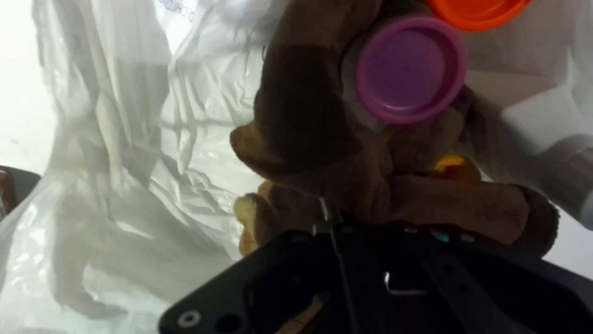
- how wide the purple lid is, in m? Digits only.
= 0.051
